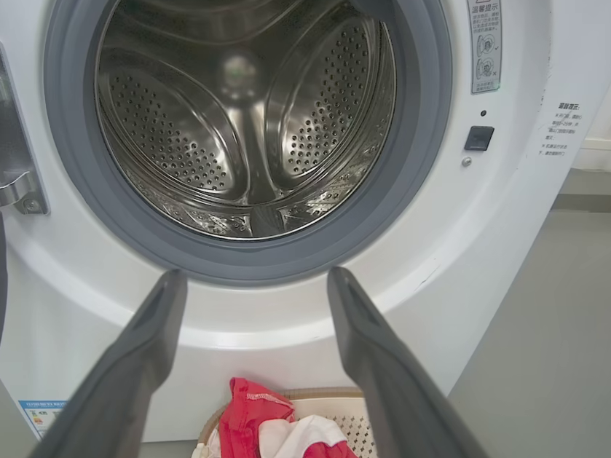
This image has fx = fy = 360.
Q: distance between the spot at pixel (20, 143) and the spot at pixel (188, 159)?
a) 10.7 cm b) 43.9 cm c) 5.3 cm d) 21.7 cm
b
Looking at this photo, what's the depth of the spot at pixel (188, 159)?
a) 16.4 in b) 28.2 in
b
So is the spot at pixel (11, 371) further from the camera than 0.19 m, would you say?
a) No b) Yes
b
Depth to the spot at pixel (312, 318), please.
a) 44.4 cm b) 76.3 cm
a
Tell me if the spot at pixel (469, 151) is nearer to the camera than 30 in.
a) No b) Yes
b
